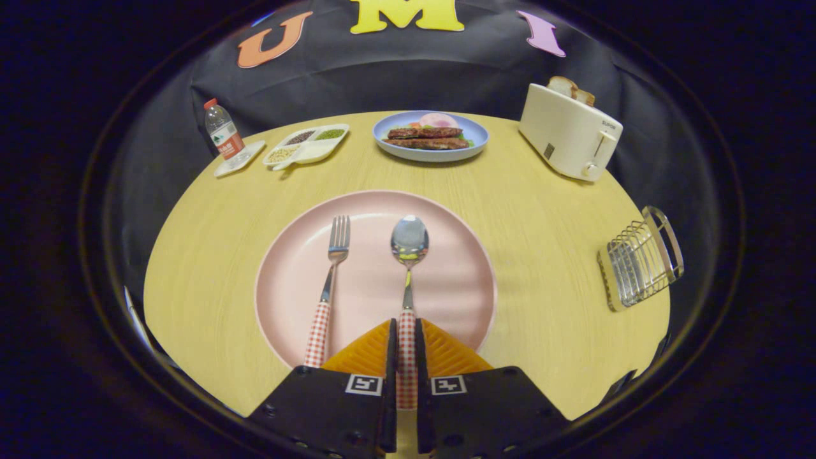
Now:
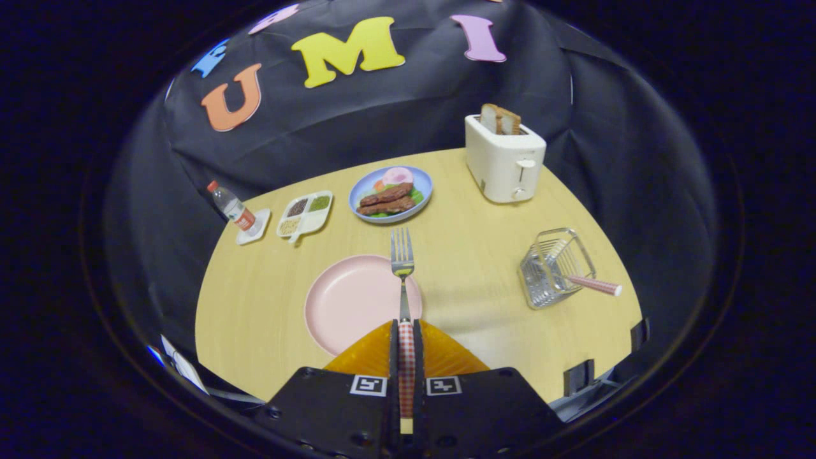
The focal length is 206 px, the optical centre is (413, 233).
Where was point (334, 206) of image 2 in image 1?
[348, 138]
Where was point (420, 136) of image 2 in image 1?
[463, 99]
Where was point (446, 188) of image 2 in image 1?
[499, 146]
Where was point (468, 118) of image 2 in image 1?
[534, 85]
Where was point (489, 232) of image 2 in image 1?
[556, 201]
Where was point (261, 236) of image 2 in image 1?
[243, 166]
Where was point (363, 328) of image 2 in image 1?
[360, 320]
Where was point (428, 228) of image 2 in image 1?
[481, 179]
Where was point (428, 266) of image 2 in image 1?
[486, 225]
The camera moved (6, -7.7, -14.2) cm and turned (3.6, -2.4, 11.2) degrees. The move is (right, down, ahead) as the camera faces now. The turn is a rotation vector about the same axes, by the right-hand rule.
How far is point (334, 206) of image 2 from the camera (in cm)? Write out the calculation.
Match in image 1: (348, 138)
Lens distortion: too large to triangulate
Depth by eye ≈ 50.2 cm
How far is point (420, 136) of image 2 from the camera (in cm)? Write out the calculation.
Match in image 1: (463, 99)
Lens distortion: too large to triangulate
Depth by eye ≈ 67.3 cm
